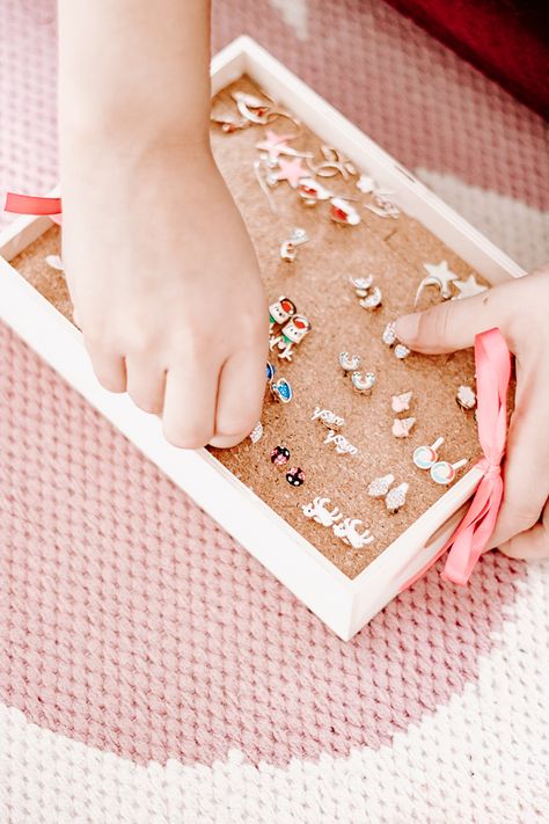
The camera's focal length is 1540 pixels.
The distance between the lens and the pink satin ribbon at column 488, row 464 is 23.8 inches.
